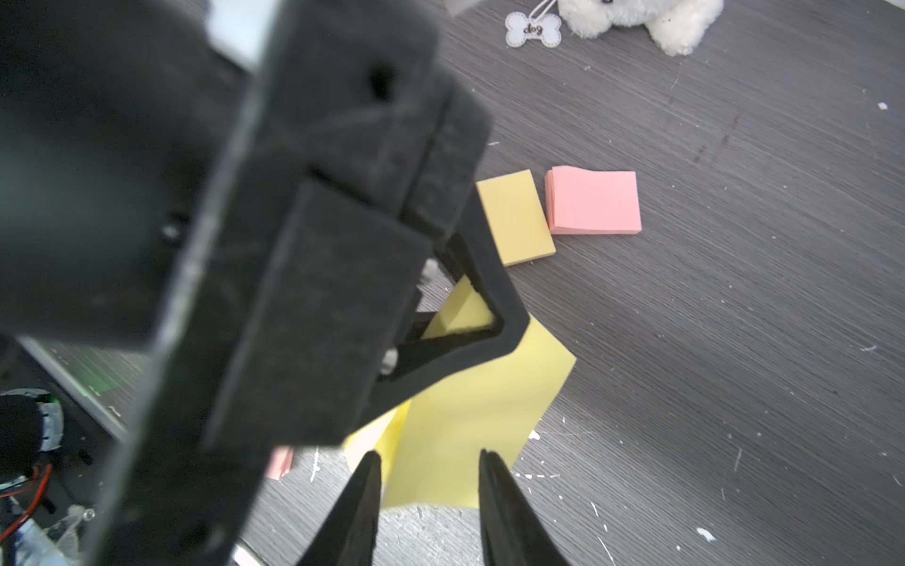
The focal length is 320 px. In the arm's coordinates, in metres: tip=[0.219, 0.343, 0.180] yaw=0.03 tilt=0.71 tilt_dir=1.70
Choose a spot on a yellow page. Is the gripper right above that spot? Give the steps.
Yellow page: at (469, 421)
Spot straight below the gripper: (443, 447)
Offset right in the image ~ 0.010 m
Offset up in the image ~ 0.008 m
Image right, in the arm's axes = (cos(yaw), sin(yaw)) = (cos(0.03), sin(0.03)) = (1.000, 0.030)
Image up, in the arm's axes = (-sin(yaw), cos(yaw)) = (-0.030, 1.000)
Move = offset right * image right + offset up * image up = 0.010 * (1.000, 0.030) + 0.008 * (-0.030, 1.000) = (0.010, 0.008) m
Goal = tip + move = (0.219, 0.343) + (0.010, 0.008) = (0.229, 0.351) m
Length of the move = sqrt(0.010**2 + 0.008**2) = 0.013 m
Lined up (within 0.02 m)? 0.013 < 0.02, so yes
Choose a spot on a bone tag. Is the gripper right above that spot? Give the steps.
Bone tag: at (533, 30)
Spot straight below the gripper: (443, 447)
Offset right in the image ~ 0.082 m
Offset up in the image ~ 0.332 m
Image right, in the arm's axes = (cos(yaw), sin(yaw)) = (cos(0.03), sin(0.03)) = (1.000, 0.030)
Image up, in the arm's axes = (-sin(yaw), cos(yaw)) = (-0.030, 1.000)
Move = offset right * image right + offset up * image up = 0.082 * (1.000, 0.030) + 0.332 * (-0.030, 1.000) = (0.072, 0.334) m
Goal = tip + move = (0.219, 0.343) + (0.072, 0.334) = (0.291, 0.677) m
Length of the move = sqrt(0.072**2 + 0.334**2) = 0.342 m
Lined up (within 0.02 m)? 0.342 >= 0.02, so no
